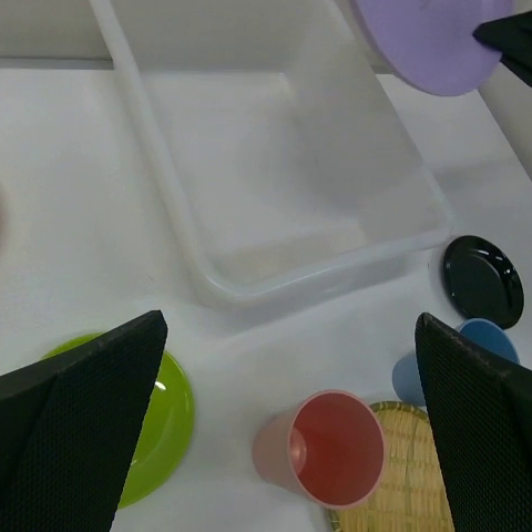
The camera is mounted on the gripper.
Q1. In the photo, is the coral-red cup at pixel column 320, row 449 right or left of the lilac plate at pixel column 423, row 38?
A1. Left.

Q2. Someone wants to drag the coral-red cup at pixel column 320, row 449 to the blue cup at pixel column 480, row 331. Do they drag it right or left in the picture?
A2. Right.

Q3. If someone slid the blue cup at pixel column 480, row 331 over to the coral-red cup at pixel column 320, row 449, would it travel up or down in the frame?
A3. Down.

